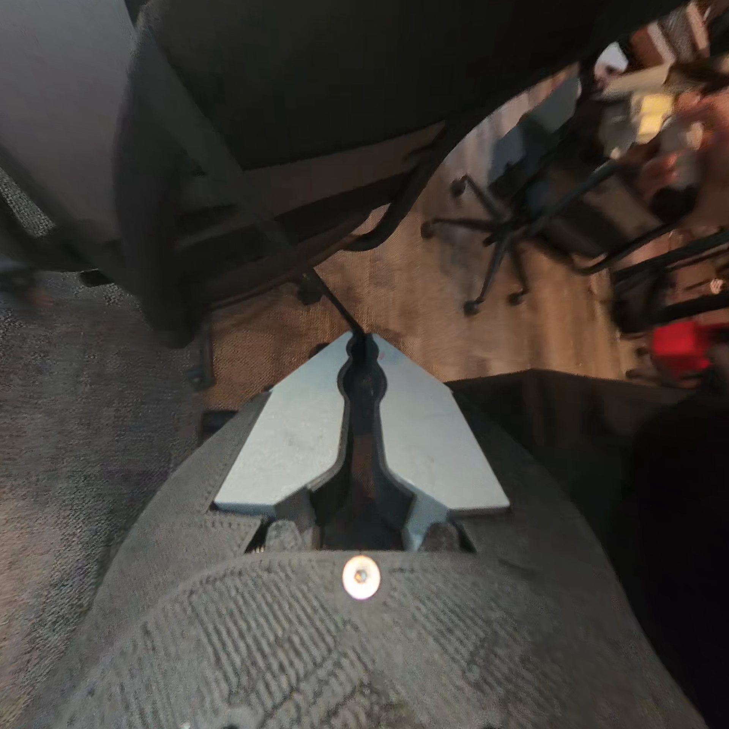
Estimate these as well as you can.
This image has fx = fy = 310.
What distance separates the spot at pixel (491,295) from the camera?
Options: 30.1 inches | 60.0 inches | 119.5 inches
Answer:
60.0 inches
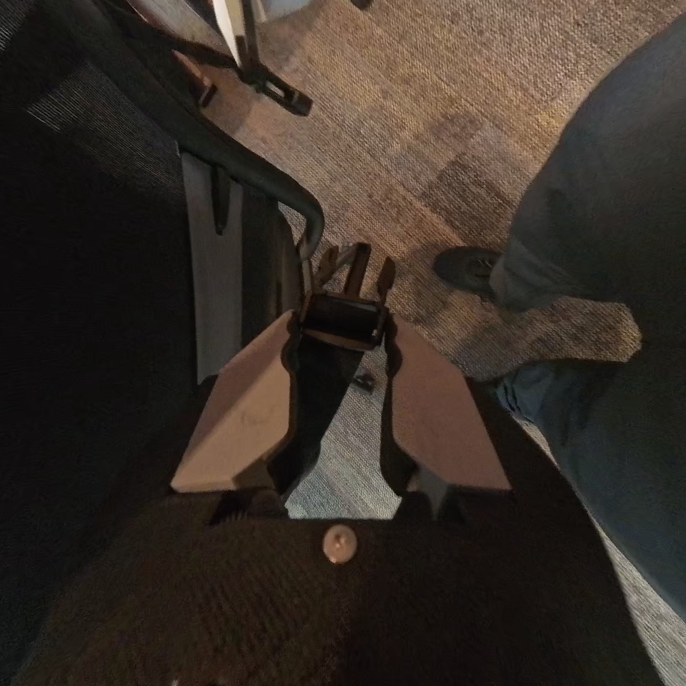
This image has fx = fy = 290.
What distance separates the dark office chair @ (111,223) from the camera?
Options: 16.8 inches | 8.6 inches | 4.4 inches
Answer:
8.6 inches
